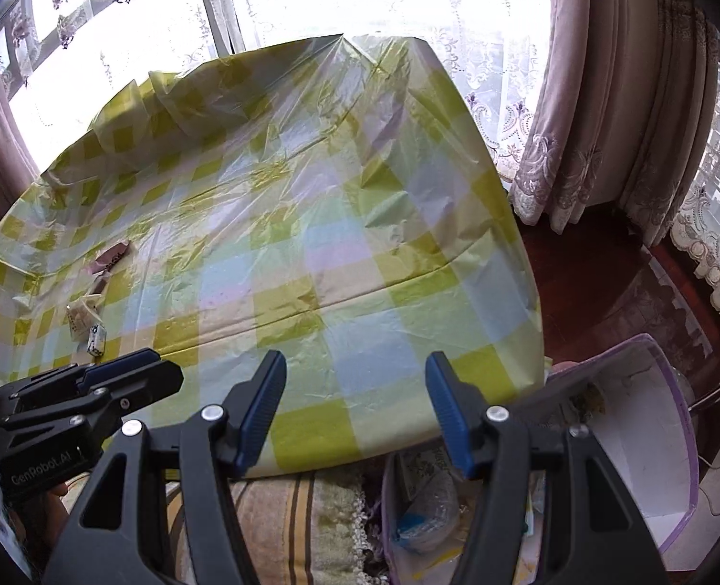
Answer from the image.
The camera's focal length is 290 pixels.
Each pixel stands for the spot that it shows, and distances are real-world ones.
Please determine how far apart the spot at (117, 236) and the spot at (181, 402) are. 0.347 meters
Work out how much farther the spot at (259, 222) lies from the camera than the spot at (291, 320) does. 0.076 meters
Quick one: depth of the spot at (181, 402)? 0.196 meters
